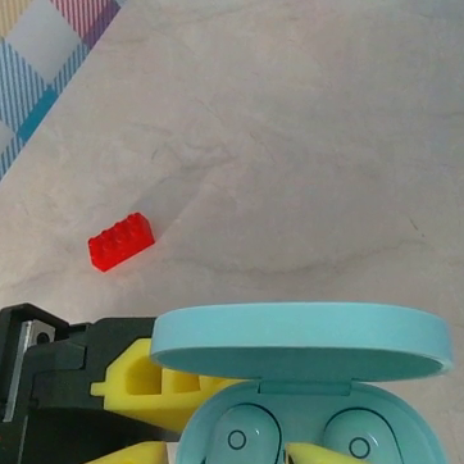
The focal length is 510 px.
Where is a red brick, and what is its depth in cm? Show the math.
Pixel: (122, 241)
Edge pixels: (90, 260), (150, 223)
Size in the image = √((150 − 90)² + (260 − 223)²) = 70 px
Physical size ≈ 7.0 cm
Distance from the camera = focal length × physical size / size in the image = 510 × 7.0 / 70 = 51.0 cm
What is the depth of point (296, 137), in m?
0.479
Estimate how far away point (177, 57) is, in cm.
61.0
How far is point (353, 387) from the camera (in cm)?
11.2
